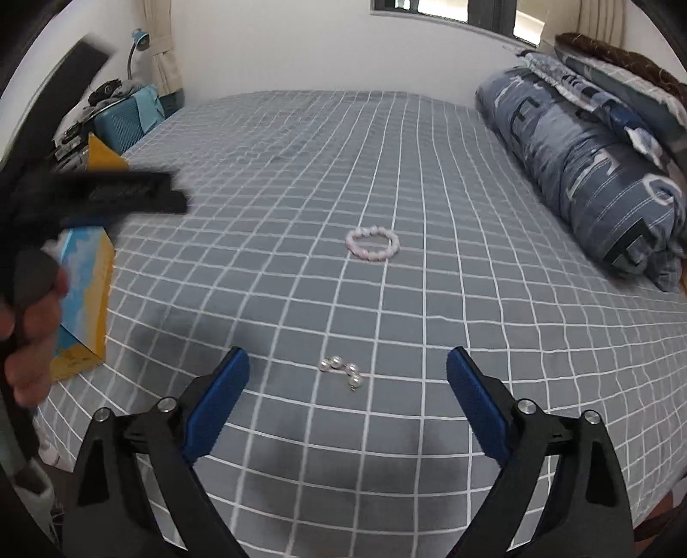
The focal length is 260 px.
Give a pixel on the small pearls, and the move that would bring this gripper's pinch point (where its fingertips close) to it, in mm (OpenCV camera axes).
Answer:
(353,369), offset (1, 45, 102)

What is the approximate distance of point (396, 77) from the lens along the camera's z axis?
819 millimetres

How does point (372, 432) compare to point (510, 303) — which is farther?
point (510, 303)

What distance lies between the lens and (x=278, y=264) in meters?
0.32

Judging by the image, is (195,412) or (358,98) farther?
(358,98)

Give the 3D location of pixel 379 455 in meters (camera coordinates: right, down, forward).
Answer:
(0.024, 0.146, 0.184)

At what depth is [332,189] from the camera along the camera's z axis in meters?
0.47

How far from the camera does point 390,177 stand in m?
0.51

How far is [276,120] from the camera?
75.0 centimetres

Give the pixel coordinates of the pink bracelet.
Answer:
(372, 245)

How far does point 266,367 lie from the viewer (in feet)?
0.76

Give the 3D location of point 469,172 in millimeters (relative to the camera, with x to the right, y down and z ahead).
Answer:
(287, -259, 553)

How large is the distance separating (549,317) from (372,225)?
28.2 centimetres

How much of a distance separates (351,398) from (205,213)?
38.7cm

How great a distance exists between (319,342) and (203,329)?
12.9 centimetres

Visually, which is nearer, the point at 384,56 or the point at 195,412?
the point at 195,412

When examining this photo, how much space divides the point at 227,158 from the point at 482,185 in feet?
2.05

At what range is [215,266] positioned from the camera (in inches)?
12.39

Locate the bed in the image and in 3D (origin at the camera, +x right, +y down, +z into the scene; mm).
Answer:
[429, 150], at (209, -346, 625)

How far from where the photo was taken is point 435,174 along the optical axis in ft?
1.74
